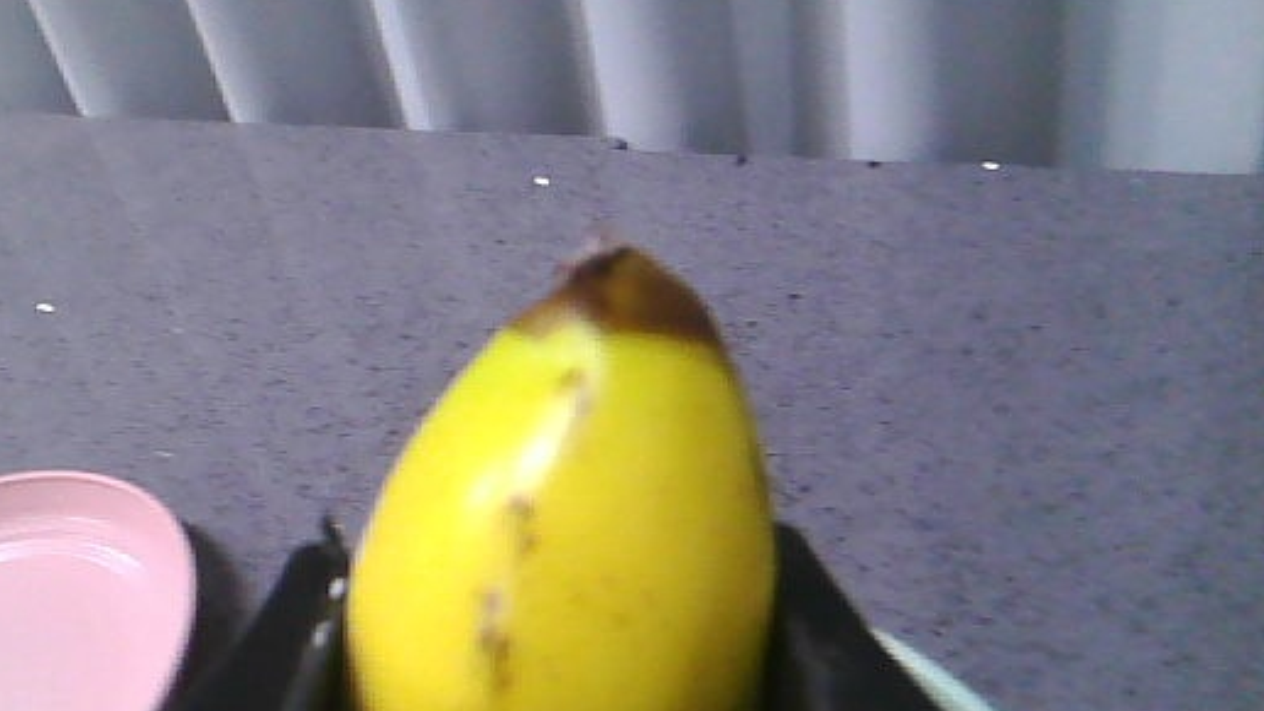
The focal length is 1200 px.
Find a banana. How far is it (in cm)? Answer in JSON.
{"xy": [567, 565], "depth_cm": 8.1}
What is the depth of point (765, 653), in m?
0.091
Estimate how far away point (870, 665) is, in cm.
8.3
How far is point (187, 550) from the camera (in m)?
0.417
